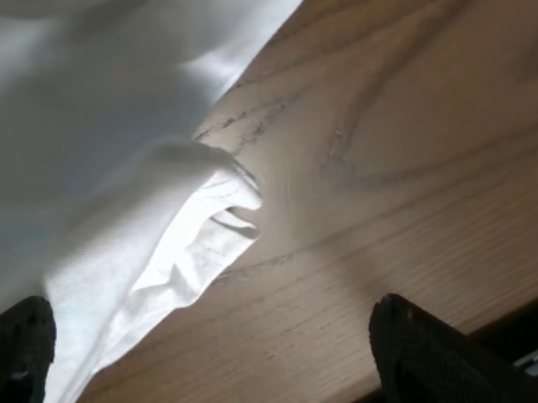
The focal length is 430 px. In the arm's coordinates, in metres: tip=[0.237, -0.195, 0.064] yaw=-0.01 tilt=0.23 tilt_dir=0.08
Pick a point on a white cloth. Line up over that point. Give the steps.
White cloth: at (19, 57)
Spot straight below the gripper: (166, 171)
Gap right in the image ~ -0.043 m
Gap up in the image ~ 0.046 m
Image right, in the arm's axes = (cos(yaw), sin(yaw)) = (cos(-0.01), sin(-0.01)) = (1.000, -0.010)
Image up, in the arm's axes = (-sin(yaw), cos(yaw)) = (0.010, 1.000)
Move = gap right * image right + gap up * image up = -0.043 * (1.000, -0.010) + 0.046 * (0.010, 1.000) = (-0.043, 0.046) m
Target = tip + move = (0.237, -0.195) + (-0.043, 0.046) = (0.194, -0.149) m
Distance to move = sqrt((-0.043)**2 + 0.046**2) = 0.063 m
Lined up before the move (within 0.02 m)? 0.063 >= 0.02, so no
